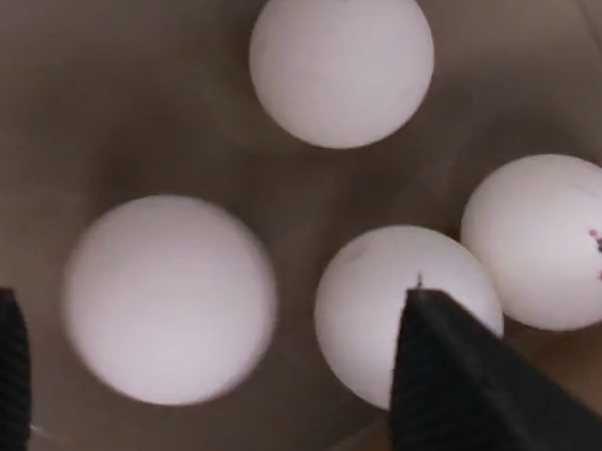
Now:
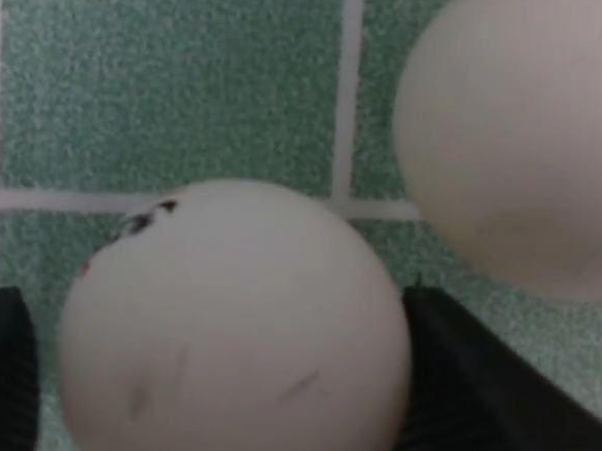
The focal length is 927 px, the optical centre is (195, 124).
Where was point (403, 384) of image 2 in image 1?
on the gripper
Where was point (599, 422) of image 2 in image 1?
on the gripper
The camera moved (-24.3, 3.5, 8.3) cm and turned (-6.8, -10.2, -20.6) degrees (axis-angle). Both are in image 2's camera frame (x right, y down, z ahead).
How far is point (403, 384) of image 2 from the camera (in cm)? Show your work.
Same point in image 1: it moves with the camera, so can't triangulate
Depth: about 9.9 cm
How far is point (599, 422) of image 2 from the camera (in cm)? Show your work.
Same point in image 1: it moves with the camera, so can't triangulate
Depth: about 8.3 cm
